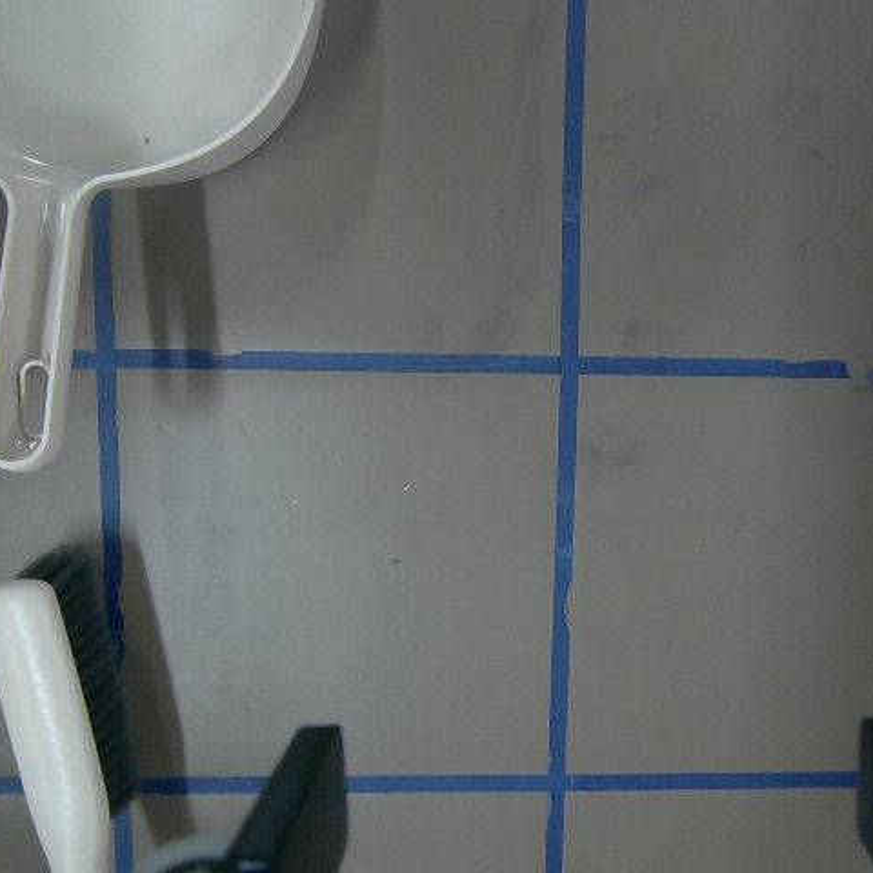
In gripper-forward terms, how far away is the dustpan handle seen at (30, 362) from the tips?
Roughly 8.5 inches.

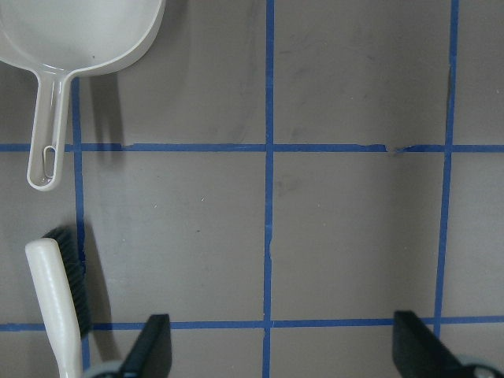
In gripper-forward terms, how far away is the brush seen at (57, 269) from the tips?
Roughly 10.1 inches.

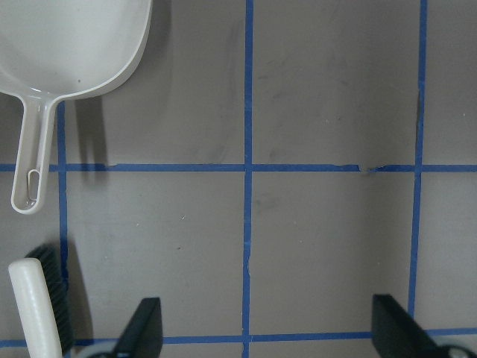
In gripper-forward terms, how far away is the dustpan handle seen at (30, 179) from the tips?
Roughly 8.8 inches.

